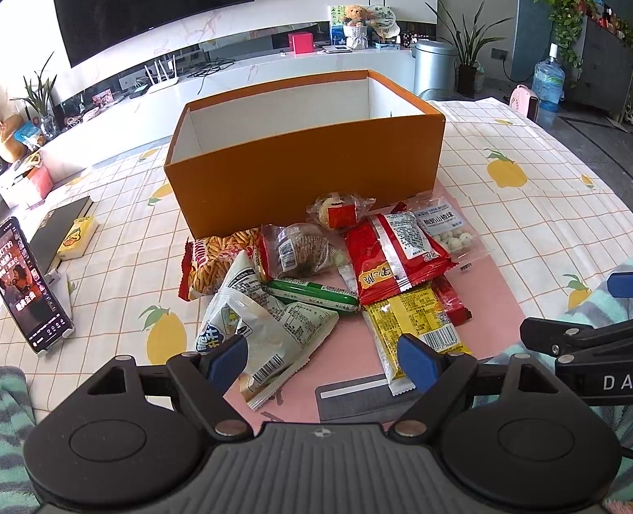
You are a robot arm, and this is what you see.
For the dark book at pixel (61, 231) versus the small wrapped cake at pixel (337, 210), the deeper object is the dark book.
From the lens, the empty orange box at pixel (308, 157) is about 0.283 metres away.
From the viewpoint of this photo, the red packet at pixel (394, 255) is 0.262 metres away.
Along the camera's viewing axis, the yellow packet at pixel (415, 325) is 0.231 metres out.
